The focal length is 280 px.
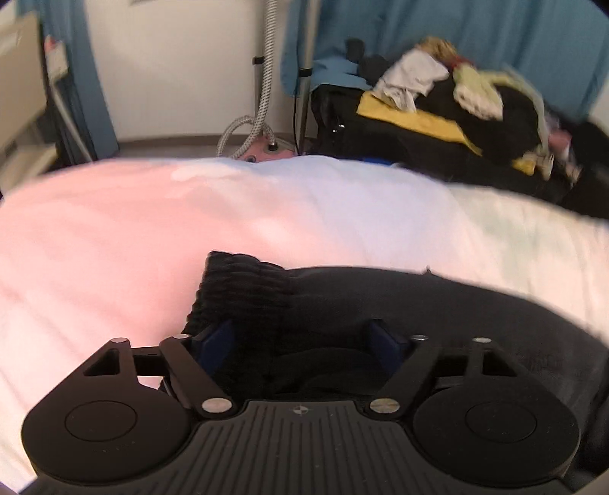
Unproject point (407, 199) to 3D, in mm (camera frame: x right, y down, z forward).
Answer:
(96, -50, 241)

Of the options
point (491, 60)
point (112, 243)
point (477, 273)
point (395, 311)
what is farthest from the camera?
point (491, 60)

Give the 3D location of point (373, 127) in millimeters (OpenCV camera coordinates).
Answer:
(184, -322, 655)

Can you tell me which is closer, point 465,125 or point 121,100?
point 465,125

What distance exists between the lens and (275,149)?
99.8 centimetres

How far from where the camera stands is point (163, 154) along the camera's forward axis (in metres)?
1.232

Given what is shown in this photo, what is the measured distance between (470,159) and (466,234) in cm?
57.8

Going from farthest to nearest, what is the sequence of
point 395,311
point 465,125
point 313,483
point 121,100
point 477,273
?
point 121,100 → point 465,125 → point 477,273 → point 395,311 → point 313,483

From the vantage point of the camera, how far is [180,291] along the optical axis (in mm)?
172

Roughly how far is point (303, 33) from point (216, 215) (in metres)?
0.739

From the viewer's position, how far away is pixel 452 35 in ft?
2.586

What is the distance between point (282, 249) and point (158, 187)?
0.394ft

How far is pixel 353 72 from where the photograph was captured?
849 millimetres

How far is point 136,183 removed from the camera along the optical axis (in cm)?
21.3

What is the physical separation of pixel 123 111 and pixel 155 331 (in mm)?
1453

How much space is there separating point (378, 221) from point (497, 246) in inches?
5.23

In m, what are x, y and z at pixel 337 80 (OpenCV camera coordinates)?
(0.119, -0.569, 0.802)

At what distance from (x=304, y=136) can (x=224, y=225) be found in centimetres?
85.5

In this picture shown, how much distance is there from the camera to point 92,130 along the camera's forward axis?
1040 mm

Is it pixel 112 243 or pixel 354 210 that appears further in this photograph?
pixel 354 210

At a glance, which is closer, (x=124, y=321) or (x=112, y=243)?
(x=124, y=321)

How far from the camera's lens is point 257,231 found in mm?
202

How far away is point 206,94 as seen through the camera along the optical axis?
109.4 centimetres
